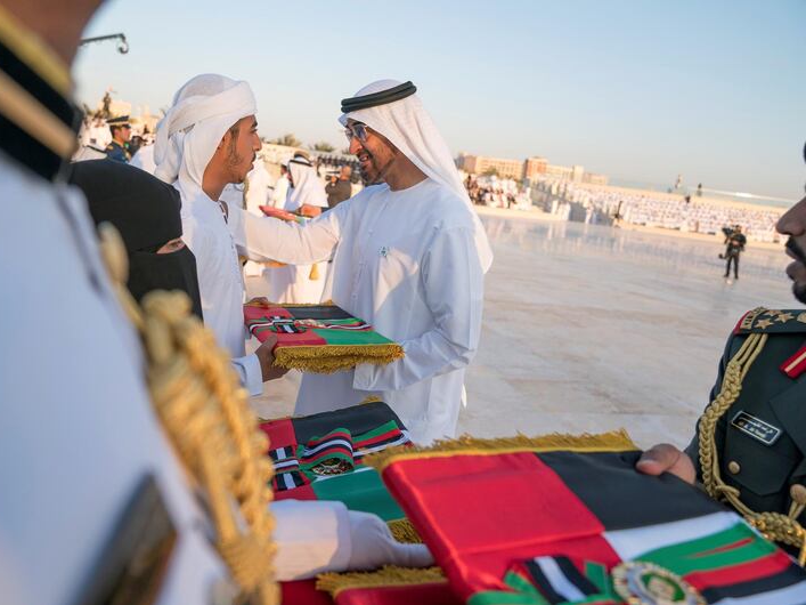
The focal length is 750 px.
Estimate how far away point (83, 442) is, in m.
0.543
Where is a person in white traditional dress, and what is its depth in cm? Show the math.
Pixel: (395, 261)
Edges: (377, 83), (415, 440)
Size in the image = sqrt((415 - 377)^2 + (440 - 83)^2) = 359 px
Physical size ≈ 96.5 cm
Distance from the camera = focal length * physical size / size in the image = 750 * 96.5 / 359 = 201.6 cm
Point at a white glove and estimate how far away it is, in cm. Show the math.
Pixel: (335, 541)
Edges: (274, 533), (431, 556)
Size in the image = sqrt((431 - 274)^2 + (556 - 533)^2) = 159 px
Physical size ≈ 18.7 cm
Distance from the camera = focal length * physical size / size in the image = 750 * 18.7 / 159 = 88.2 cm
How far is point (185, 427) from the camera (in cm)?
58.7
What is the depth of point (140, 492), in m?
0.560
